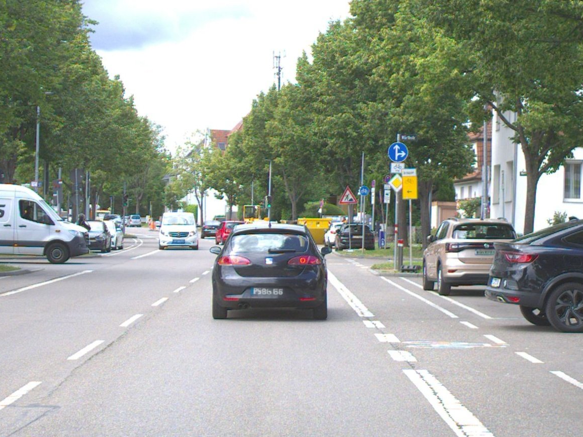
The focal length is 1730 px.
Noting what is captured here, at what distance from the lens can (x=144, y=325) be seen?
2424cm

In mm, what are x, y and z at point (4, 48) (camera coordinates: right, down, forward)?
(-7278, -4282, 43800)

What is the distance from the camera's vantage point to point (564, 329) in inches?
947

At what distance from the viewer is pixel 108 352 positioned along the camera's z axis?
19420 millimetres

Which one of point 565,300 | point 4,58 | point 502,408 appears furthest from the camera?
point 4,58

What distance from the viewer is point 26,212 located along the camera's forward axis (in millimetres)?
56681

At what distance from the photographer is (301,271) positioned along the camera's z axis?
2483 cm

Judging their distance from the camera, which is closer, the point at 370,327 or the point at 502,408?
the point at 502,408

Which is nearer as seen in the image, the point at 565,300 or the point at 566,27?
the point at 565,300

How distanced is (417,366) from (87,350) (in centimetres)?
385

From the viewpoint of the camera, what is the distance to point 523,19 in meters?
29.9

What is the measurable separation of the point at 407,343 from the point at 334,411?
7.45 metres

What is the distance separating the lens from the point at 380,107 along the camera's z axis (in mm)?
68739

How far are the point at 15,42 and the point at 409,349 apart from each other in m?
25.2

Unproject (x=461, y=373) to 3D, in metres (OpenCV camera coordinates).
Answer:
(1.68, 1.52, 17.06)

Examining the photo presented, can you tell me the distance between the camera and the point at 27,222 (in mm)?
56676

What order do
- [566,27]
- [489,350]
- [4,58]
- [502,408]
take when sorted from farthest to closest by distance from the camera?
[4,58] → [566,27] → [489,350] → [502,408]

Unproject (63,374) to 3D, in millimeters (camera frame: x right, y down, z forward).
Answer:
(-2197, 1497, 16634)

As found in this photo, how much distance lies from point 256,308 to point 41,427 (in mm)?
12606

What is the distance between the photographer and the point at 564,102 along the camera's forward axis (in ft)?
141

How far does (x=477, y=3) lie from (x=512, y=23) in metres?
1.60

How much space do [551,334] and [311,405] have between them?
955 cm

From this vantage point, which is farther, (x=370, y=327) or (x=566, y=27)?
(x=566, y=27)
